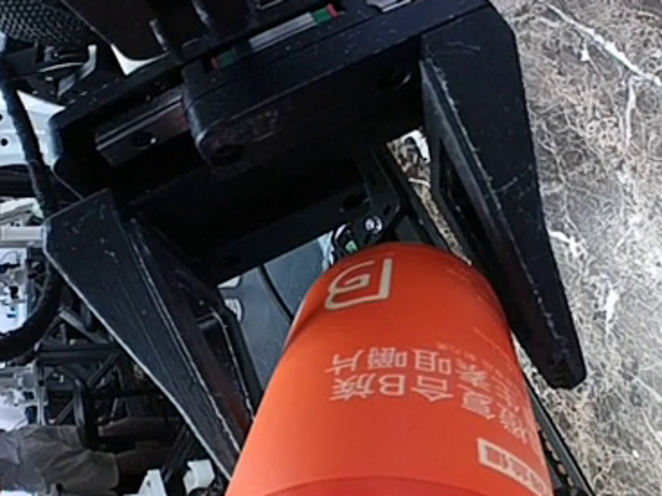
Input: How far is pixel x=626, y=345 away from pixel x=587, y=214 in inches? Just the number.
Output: 3.2
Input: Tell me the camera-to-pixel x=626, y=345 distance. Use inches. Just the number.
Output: 12.7
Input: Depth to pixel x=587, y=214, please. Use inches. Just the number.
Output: 13.6
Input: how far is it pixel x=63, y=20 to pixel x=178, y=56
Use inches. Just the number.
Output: 3.7
